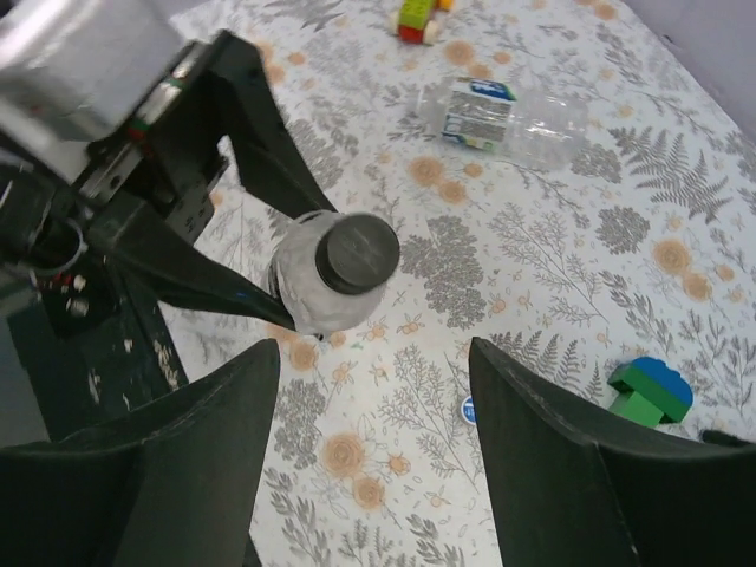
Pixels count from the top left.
Ignore everything else; how wide is the black cap at (358, 253)?
(A) 65 mm
(B) 129 mm
(C) 33 mm
C
Can you estimate how far the green block at (631, 406) is from the black cap at (358, 253)?
(A) 668 mm
(B) 373 mm
B
Find the distance between the black cap at (358, 253) and the camera.
(A) 1742 mm
(B) 808 mm
(C) 375 mm
(D) 174 mm
D
